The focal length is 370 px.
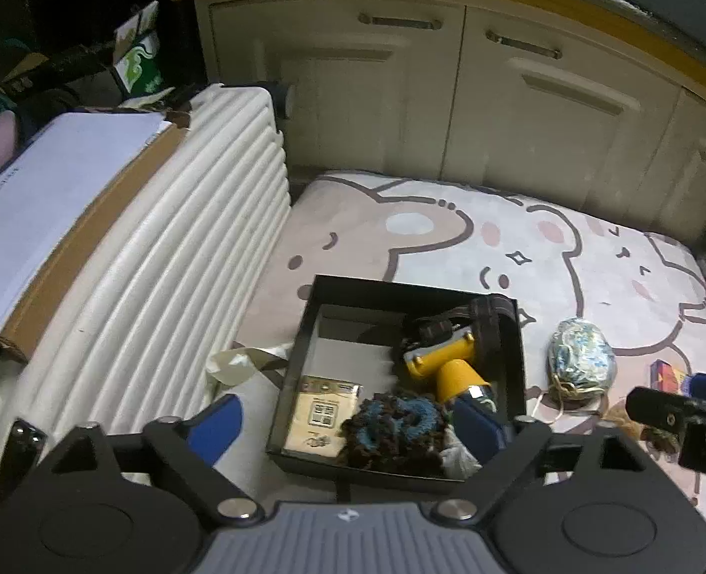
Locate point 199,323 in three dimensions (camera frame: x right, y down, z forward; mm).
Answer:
(-135, 32, 305)

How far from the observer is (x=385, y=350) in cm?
35.5

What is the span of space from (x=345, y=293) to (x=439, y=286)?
0.12 m

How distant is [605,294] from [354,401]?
348 millimetres

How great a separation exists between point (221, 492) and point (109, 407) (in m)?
0.18

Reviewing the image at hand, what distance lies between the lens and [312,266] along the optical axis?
1.418ft

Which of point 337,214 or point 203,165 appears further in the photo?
point 337,214

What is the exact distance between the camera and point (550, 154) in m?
0.47

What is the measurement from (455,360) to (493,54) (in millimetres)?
382

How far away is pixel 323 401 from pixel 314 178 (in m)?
0.39

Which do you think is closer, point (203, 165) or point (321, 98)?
point (203, 165)

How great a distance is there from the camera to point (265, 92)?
356mm

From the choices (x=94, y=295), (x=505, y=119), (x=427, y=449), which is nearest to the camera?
(x=94, y=295)

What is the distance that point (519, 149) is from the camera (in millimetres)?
480

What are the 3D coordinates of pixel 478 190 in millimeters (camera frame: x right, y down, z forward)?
(188, -145, 522)

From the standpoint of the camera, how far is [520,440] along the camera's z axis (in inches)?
3.06

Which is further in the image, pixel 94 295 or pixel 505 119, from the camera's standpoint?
pixel 505 119

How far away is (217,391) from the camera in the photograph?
0.34 m

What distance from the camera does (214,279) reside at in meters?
0.32

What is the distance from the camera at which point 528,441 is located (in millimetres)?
77

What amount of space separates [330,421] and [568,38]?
0.53 metres

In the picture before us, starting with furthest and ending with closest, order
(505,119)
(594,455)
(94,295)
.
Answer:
(505,119) > (94,295) > (594,455)

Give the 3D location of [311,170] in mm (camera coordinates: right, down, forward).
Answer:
(-66, -185, 568)
